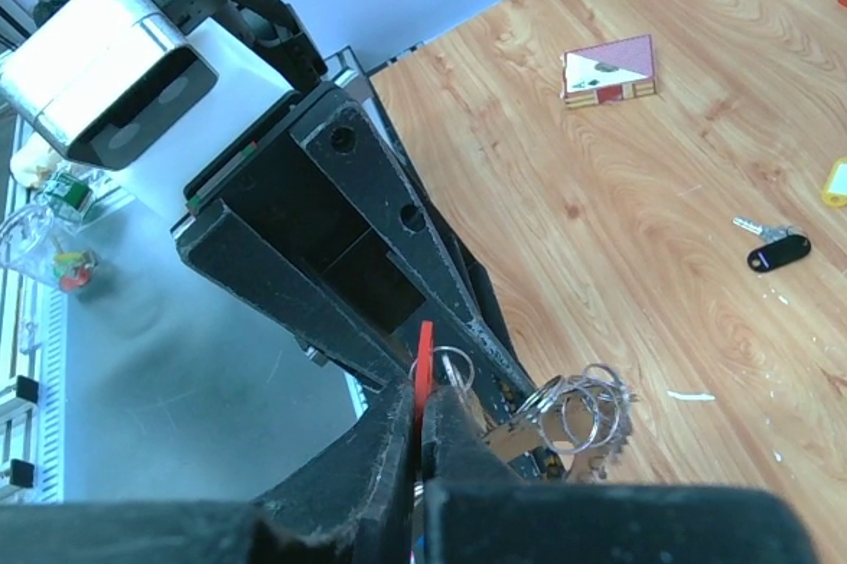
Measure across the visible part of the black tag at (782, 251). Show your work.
Real span ~ 4.8 cm
Edge pixels: (751, 266), (809, 240)
Apparent span = sqrt((809 - 751)**2 + (266 - 240)**2) = 64 px
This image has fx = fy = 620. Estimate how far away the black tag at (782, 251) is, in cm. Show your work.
Distance = focal length * real span / apparent span = 620 * 4.8 / 64 = 46.5 cm
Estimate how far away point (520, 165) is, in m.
0.635
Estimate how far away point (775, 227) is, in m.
0.509
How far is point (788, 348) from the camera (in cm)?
46.2
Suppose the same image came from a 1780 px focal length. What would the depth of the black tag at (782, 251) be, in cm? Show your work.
Distance = focal length * real span / apparent span = 1780 * 4.8 / 64 = 133.5 cm
